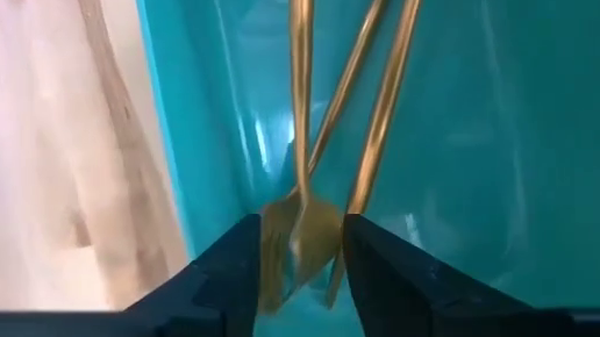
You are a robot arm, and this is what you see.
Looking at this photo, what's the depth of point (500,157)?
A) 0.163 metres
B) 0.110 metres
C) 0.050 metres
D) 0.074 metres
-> A
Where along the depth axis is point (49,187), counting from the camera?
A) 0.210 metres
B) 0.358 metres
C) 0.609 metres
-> A
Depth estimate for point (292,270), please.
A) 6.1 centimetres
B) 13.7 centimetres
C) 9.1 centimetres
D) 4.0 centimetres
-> B
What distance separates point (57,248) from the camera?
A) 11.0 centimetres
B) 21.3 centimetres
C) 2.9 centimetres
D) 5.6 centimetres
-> B
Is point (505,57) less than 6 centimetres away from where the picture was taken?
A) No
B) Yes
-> A
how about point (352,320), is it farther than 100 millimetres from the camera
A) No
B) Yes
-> B
